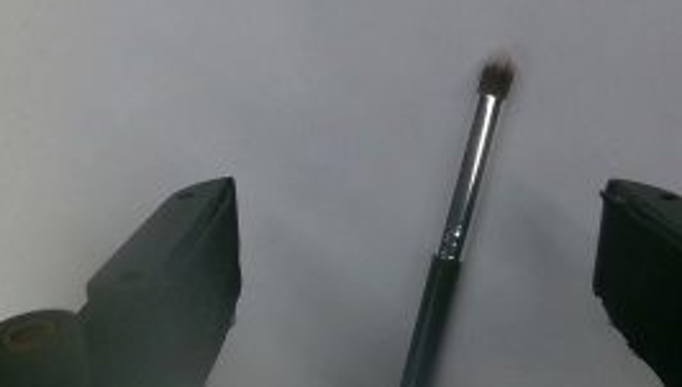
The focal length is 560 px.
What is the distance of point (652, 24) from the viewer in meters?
0.126

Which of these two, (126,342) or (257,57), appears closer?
(126,342)

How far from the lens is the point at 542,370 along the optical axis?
135 mm

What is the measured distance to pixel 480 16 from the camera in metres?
0.134

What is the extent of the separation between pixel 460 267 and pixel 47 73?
0.127 m

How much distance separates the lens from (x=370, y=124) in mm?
141

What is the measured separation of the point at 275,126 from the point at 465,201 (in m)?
0.053

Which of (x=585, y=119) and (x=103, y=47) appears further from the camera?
(x=103, y=47)

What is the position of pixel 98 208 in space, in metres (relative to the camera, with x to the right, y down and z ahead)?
(-0.068, 0.004, 0.159)

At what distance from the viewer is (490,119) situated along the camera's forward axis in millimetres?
133

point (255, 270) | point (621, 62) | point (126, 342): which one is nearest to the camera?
point (126, 342)

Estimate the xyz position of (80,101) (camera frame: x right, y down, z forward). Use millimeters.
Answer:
(-73, -26, 159)

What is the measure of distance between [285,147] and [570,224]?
7.4cm

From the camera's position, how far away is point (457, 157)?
0.137 meters

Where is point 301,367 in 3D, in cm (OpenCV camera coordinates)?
(-1.0, 4.6, 14.8)

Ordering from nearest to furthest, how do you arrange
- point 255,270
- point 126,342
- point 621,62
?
point 126,342 → point 621,62 → point 255,270

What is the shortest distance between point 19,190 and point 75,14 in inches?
2.10

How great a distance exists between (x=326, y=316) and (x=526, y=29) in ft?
0.288

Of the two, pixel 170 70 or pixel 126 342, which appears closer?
pixel 126 342

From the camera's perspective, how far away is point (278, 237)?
5.83 inches

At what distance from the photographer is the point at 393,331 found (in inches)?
5.60

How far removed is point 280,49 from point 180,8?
1.21 inches

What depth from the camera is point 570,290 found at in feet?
0.434
